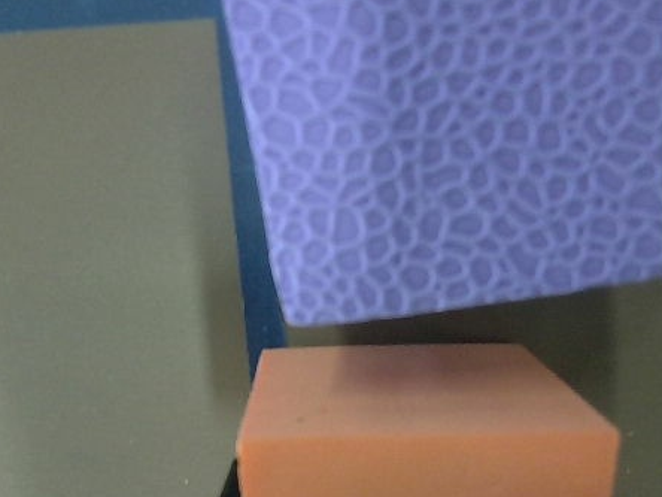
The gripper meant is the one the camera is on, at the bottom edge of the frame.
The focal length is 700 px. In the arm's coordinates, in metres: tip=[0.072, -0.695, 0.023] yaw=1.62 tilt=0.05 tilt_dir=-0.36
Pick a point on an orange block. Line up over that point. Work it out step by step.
Orange block: pixel (428, 484)
Where the gripper would land: (406, 488)
Gap right in the image ≈ 0.002 m
Gap up in the image ≈ 0.022 m
Image right, in the arm's axes = (cos(yaw), sin(yaw)) = (cos(1.62), sin(1.62)) = (-0.049, 0.999)
Image up, in the arm's axes = (-sin(yaw), cos(yaw)) = (-0.999, -0.049)
Move = gap right × image right + gap up × image up = 0.002 × (-0.049, 0.999) + 0.022 × (-0.999, -0.049) = (-0.022, 0.001) m
Goal = tip + move = (0.072, -0.695) + (-0.022, 0.001) = (0.050, -0.694) m
Length of the move = √((-0.022)² + 0.001²) = 0.022 m
Lined up before the move (within 0.02 m)? 0.022 ≥ 0.02, so no
